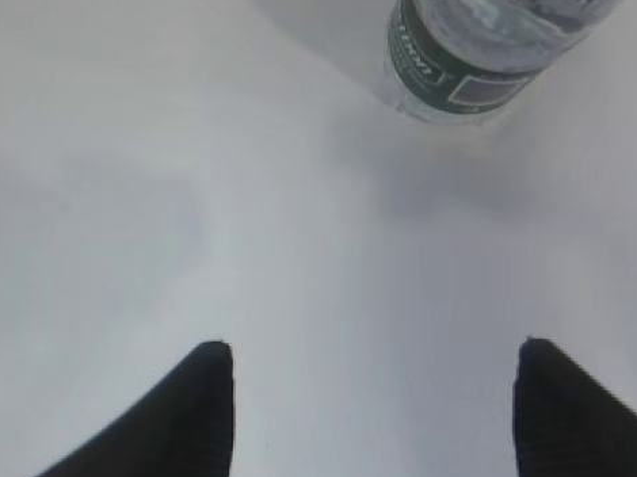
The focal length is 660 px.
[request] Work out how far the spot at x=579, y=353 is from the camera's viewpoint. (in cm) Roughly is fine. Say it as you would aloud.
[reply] Twenty-seven centimetres.
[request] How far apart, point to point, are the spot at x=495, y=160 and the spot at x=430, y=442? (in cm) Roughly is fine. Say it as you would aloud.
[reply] Twelve centimetres.
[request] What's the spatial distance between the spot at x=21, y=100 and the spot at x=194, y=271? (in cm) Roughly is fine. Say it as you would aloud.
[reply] Ten centimetres.
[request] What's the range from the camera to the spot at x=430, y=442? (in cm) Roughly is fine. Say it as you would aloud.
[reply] Twenty-seven centimetres.
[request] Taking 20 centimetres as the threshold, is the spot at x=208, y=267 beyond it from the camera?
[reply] Yes.
